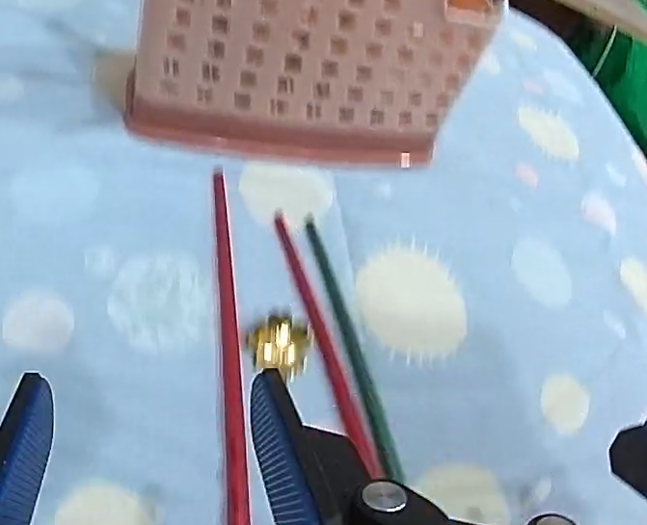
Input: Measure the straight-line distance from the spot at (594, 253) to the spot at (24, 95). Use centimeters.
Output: Estimated: 36.7cm.
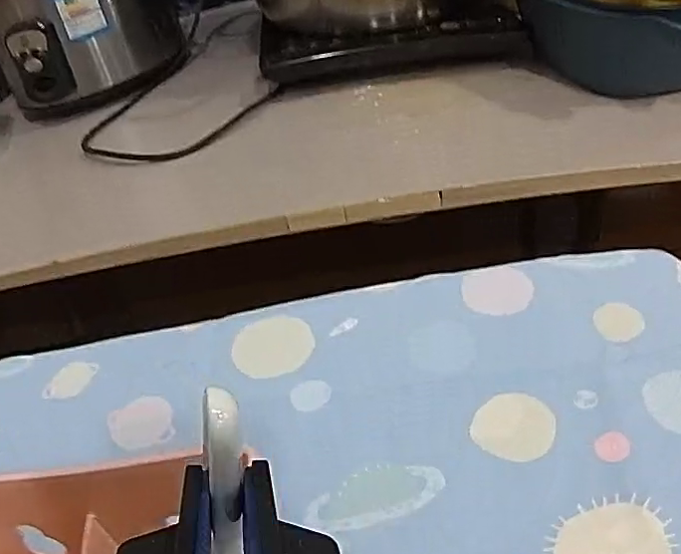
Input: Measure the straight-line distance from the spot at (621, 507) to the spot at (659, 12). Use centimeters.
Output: Estimated: 40.3cm.
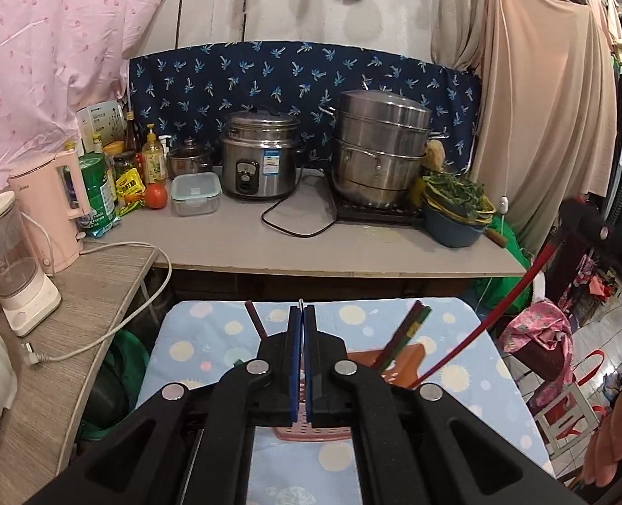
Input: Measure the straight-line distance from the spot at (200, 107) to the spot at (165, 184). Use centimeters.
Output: Estimated: 33.2cm.
